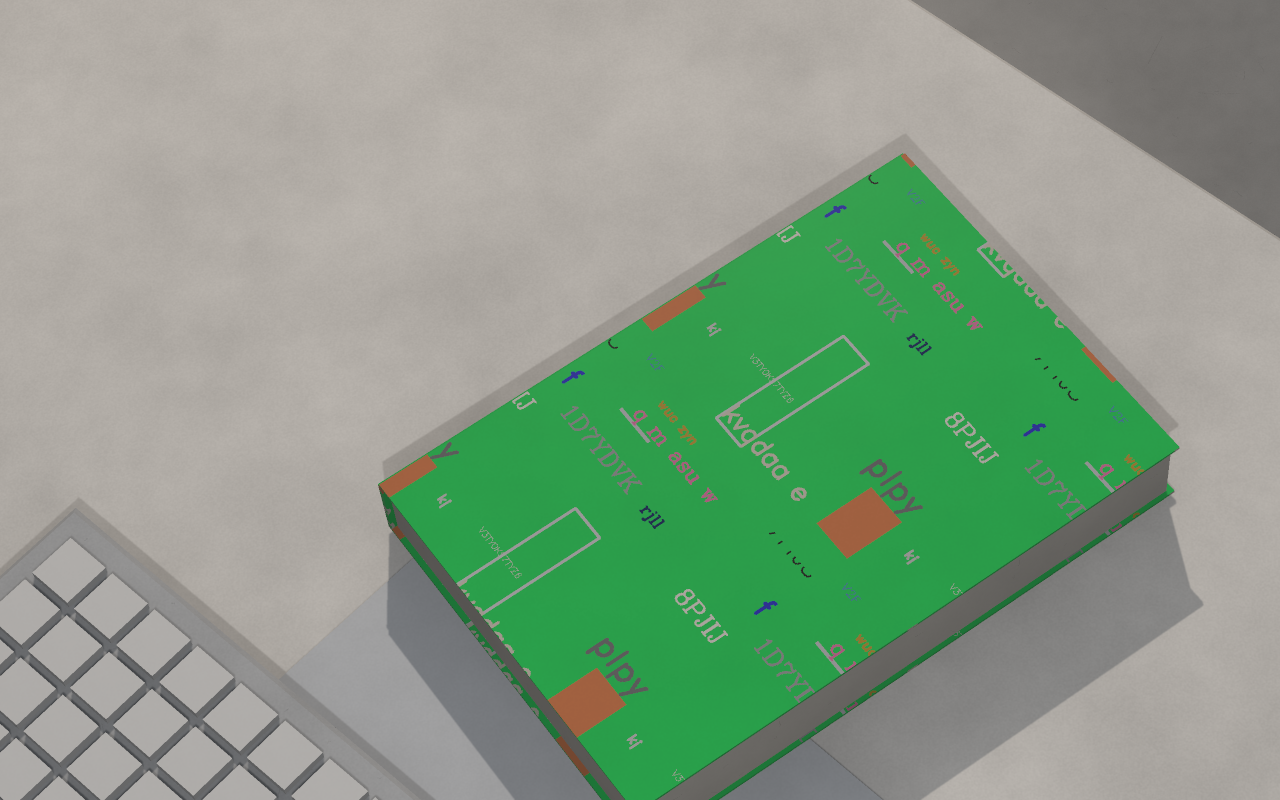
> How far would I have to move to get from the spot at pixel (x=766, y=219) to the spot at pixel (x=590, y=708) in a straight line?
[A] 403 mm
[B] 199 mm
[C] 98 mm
B
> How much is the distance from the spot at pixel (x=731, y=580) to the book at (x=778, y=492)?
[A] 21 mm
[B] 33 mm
B
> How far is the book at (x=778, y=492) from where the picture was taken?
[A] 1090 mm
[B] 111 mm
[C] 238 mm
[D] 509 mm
A
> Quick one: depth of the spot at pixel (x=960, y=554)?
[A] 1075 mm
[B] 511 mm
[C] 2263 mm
A
